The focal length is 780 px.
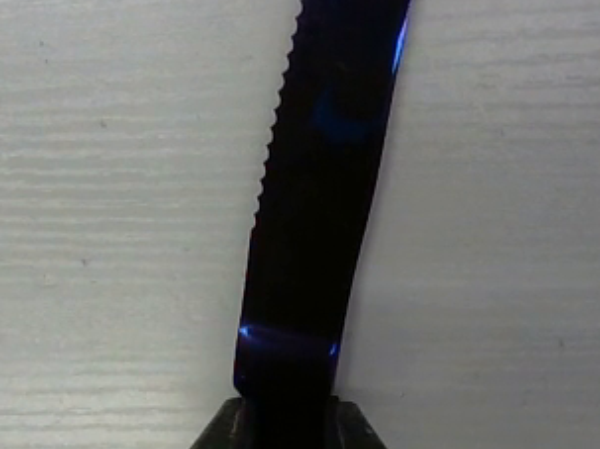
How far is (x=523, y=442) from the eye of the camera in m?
0.15

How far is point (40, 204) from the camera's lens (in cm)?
13.9

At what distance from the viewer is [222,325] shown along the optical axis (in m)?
0.14

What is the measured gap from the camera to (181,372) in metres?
0.14

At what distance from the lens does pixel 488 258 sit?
0.457 ft

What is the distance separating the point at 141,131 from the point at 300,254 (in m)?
0.03

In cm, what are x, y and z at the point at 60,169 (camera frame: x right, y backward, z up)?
(-4.2, -13.7, 0.9)

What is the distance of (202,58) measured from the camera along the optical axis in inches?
5.23

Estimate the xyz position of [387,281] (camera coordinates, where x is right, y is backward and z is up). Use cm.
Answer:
(1.6, -14.1, -1.1)

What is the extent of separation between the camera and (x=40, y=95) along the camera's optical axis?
5.31 inches

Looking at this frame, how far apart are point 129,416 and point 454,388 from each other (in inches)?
2.46

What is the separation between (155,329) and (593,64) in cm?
8.9

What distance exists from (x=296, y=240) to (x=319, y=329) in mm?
17

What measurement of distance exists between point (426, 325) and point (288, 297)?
0.086ft

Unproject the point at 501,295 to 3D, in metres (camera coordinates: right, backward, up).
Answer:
(0.036, -0.141, -0.013)

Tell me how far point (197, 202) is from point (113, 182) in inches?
0.59

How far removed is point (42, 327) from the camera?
0.472 feet

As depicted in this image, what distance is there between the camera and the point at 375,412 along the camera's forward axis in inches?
5.77
